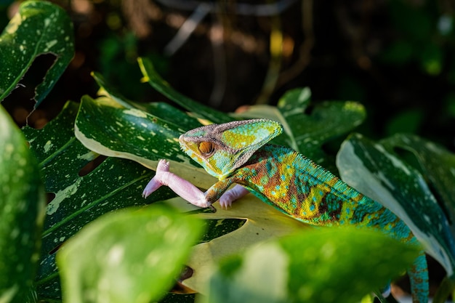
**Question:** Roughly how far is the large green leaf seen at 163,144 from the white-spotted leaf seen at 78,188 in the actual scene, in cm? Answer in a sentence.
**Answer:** The large green leaf seen at 163,144 and the white-spotted leaf seen at 78,188 are 7.1 centimeters apart.

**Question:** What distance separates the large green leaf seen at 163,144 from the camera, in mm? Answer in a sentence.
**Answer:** The camera is separated from the large green leaf seen at 163,144 by 561 millimeters.

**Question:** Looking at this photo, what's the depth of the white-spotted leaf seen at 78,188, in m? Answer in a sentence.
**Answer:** Along the camera's viewing axis, the white-spotted leaf seen at 78,188 is 0.526 meters out.

